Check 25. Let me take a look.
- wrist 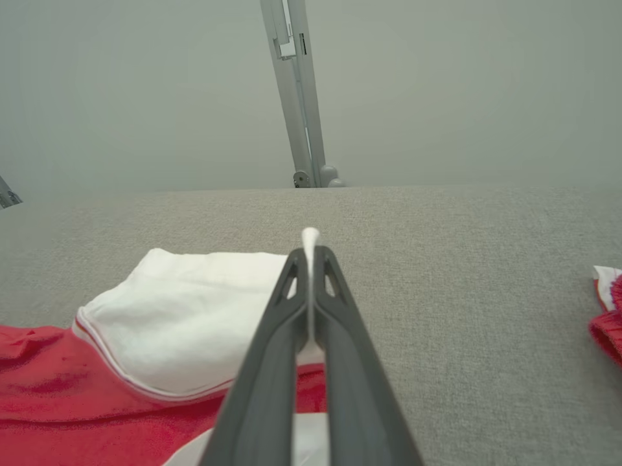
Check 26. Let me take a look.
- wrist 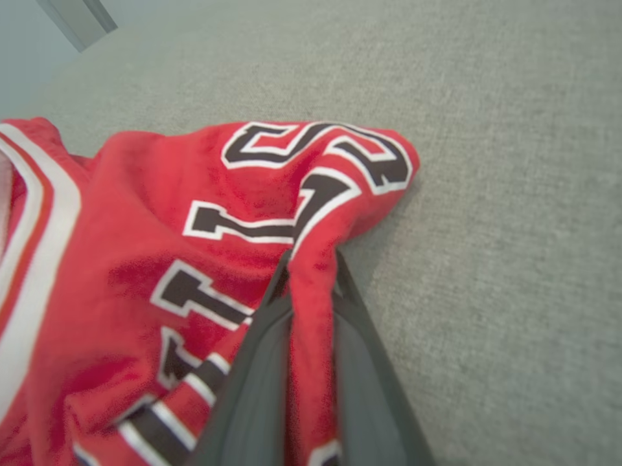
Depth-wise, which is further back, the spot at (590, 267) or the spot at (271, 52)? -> spot at (271, 52)
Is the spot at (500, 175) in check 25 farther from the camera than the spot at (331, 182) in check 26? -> yes
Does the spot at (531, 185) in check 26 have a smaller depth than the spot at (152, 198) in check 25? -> yes
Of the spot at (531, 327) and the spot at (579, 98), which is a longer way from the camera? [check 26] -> spot at (579, 98)
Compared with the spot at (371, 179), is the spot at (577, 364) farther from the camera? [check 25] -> no
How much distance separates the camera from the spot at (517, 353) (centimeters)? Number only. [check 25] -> 19.3
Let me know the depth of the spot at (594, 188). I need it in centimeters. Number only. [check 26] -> 9.6
